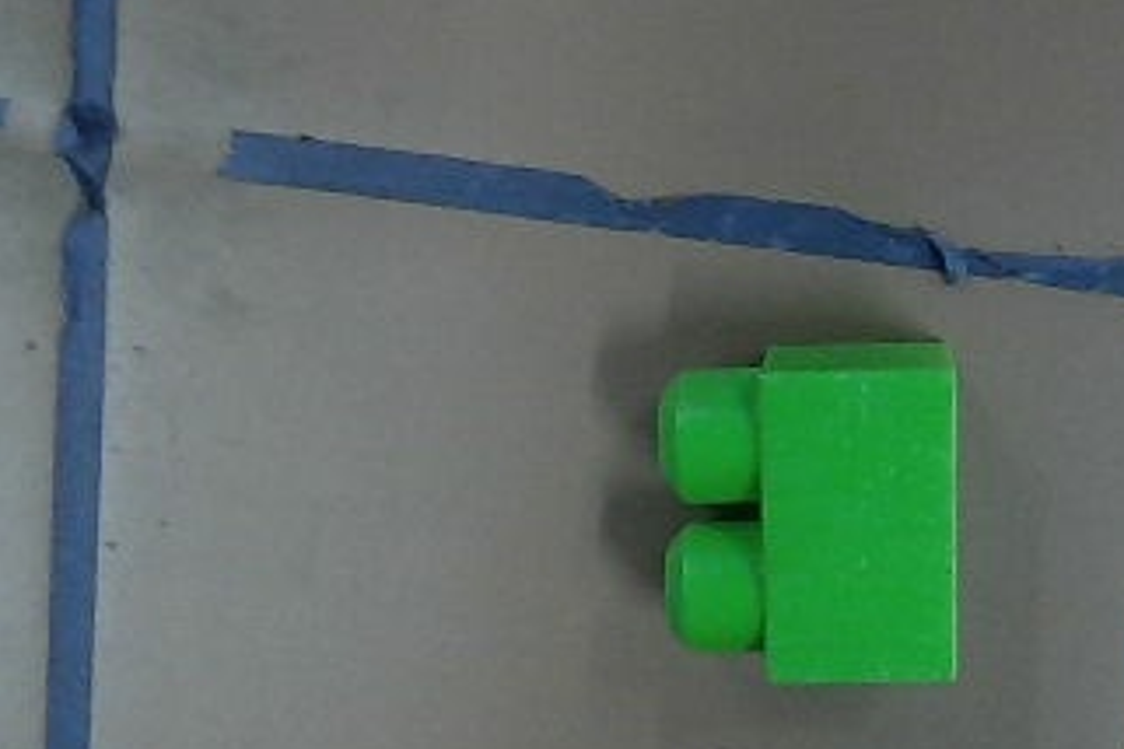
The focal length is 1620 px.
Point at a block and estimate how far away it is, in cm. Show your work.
Location: (828, 446)
Endpoints: (808, 348), (808, 680)
Apparent size = 680 - 348 = 332 px
Physical size: about 6.5 cm
Depth = focal length * physical size / apparent size = 1620 * 6.5 / 332 = 31.7 cm
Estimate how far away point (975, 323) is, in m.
0.331
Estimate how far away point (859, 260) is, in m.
0.329
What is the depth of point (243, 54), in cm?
32.4
